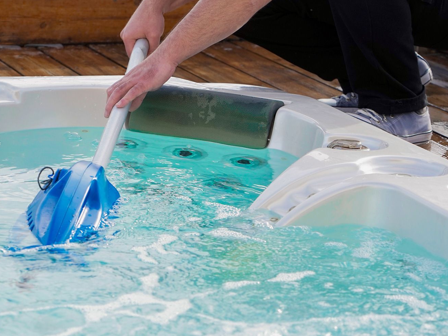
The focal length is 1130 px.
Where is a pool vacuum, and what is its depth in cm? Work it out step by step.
Pixel: (81, 184)
Edges: (47, 243), (147, 42)
Span in the image = √((147 - 47)² + (243 - 42)²) = 225 px
Physical span ≈ 49.2 cm
Distance = focal length × physical span / span in the image = 1130 × 49.2 / 225 = 247.1 cm
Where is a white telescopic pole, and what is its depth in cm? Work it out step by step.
Pixel: (118, 112)
Edges: (100, 165), (144, 39)
Span in the image = √((144 - 100)² + (165 - 39)²) = 133 px
Physical span ≈ 31.5 cm
Distance = focal length × physical span / span in the image = 1130 × 31.5 / 133 = 267.6 cm
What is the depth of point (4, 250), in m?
2.380
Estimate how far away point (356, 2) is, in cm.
292.3
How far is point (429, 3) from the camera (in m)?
2.949
